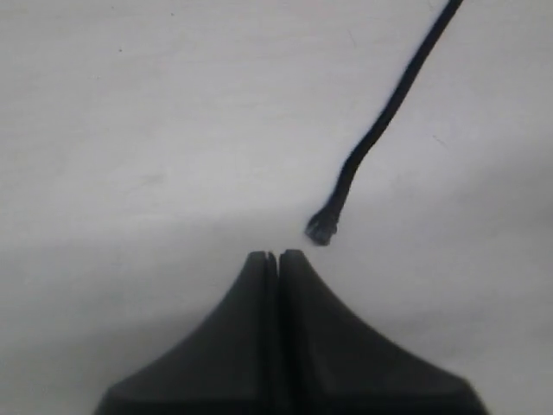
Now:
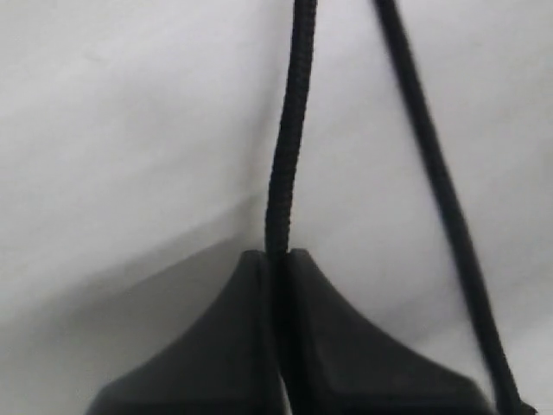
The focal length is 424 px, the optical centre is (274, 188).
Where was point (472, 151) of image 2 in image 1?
out of view
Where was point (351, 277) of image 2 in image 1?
[527, 171]
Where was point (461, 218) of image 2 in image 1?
out of view
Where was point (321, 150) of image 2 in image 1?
[529, 91]
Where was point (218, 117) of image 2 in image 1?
[479, 53]
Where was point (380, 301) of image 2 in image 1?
[541, 193]
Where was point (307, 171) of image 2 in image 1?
[518, 100]
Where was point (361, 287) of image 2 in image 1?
[532, 180]
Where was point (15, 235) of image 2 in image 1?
[360, 76]
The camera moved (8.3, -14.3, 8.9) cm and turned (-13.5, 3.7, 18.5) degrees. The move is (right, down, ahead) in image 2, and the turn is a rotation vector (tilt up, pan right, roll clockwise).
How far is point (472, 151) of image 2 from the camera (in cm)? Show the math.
In image 1: out of view, so can't triangulate
Estimated depth ≈ 15.7 cm
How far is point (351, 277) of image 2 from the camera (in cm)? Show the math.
In image 1: (527, 171)
Lens distortion: small
With the camera's turn undone = (527, 171) rotated by (13.5, -3.7, -18.5) degrees = (470, -7)
Disparity in y = -7 - 277 = -284 px
Pixels from centre = -7 - 188 = -195 px
Depth = (focal length · move down - pixels from centre · move ahead) / disparity = (424 · (-14.3) - (-195) · 8.9) / (-284) = (-6063.2 - (-1735.5)) / (-284) = -4327.7 / (-284) = 15.2 cm
